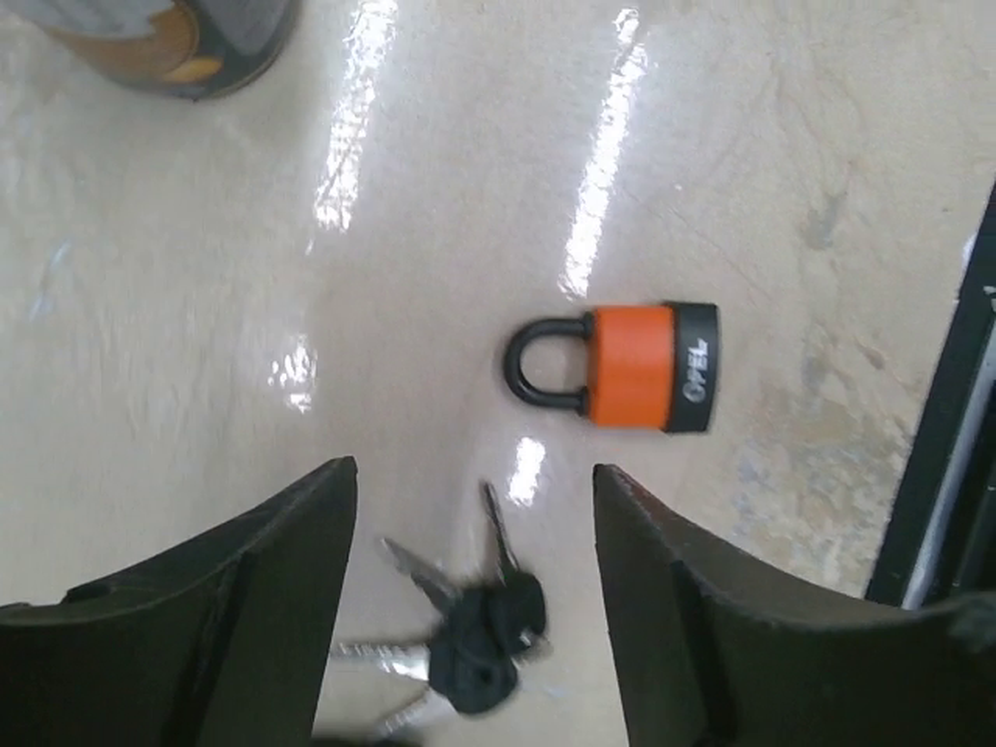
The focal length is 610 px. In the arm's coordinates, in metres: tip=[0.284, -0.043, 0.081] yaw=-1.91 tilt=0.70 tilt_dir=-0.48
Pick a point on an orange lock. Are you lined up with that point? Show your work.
Orange lock: at (651, 354)
Going straight down, the gripper lands at: (457, 419)
Offset right in the image: about 0.062 m
Offset up in the image: about 0.025 m
Image right, in the arm's axes = (cos(yaw), sin(yaw)) = (cos(-1.91), sin(-1.91)) = (-0.333, -0.943)
Image up, in the arm's axes = (-sin(yaw), cos(yaw)) = (0.943, -0.333)
Move = offset right * image right + offset up * image up = 0.062 * (-0.333, -0.943) + 0.025 * (0.943, -0.333) = (0.003, -0.067) m
New position = tip + move = (0.284, -0.043) + (0.003, -0.067) = (0.287, -0.110) m
Length of the move = sqrt(0.003^2 + (-0.067)^2) = 0.067 m
Lined up (within 0.02 m)? 0.067 >= 0.02, so no
